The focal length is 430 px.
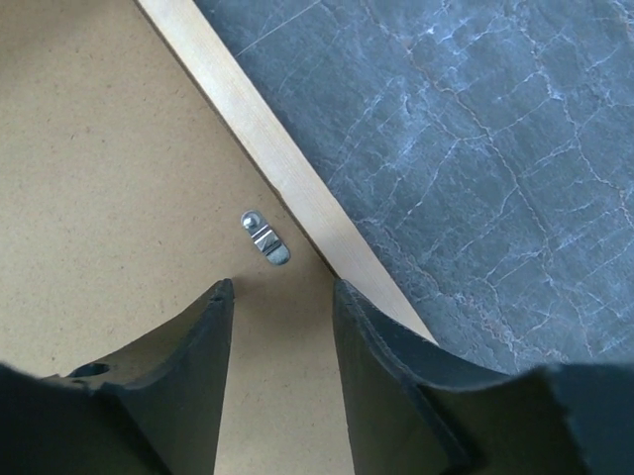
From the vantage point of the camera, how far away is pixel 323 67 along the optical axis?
16.2cm

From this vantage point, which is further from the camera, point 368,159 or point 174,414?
point 368,159

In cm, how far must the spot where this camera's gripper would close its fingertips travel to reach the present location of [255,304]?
1.5

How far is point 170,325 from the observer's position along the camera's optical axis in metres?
0.098

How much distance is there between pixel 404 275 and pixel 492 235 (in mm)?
39

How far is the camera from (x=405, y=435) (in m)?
0.060

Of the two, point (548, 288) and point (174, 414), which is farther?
point (548, 288)

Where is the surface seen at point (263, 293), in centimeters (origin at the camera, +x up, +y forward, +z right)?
(-2.1, 15.6, -2.0)

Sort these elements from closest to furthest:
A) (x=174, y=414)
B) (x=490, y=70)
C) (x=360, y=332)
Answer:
(x=174, y=414) < (x=360, y=332) < (x=490, y=70)

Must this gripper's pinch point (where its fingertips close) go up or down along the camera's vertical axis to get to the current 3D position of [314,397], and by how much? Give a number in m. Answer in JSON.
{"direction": "down", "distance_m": 0.042}

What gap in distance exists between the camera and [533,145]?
6.87 inches

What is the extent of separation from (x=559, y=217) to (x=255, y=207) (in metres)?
0.121

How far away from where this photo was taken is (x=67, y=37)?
14.4 centimetres

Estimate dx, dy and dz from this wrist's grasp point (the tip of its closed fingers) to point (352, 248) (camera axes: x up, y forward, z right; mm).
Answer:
(14, 6, 24)

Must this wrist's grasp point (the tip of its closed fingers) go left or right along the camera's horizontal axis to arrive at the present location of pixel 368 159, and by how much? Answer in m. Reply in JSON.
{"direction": "right", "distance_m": 0.031}

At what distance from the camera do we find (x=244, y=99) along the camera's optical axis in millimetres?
145

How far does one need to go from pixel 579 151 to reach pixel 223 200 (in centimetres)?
14.1

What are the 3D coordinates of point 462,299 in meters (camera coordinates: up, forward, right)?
(-0.025, 0.175, 0.057)

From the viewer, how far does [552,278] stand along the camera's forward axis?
17.9 centimetres

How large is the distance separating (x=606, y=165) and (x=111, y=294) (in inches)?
7.79

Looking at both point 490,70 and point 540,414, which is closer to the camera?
point 540,414

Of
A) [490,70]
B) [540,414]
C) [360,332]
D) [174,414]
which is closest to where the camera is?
[540,414]

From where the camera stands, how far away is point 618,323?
0.184 m

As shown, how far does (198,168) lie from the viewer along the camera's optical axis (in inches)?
5.98

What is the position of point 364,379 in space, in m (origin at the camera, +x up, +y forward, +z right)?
(-0.029, 0.087, 0.009)

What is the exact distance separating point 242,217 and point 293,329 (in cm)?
4.6
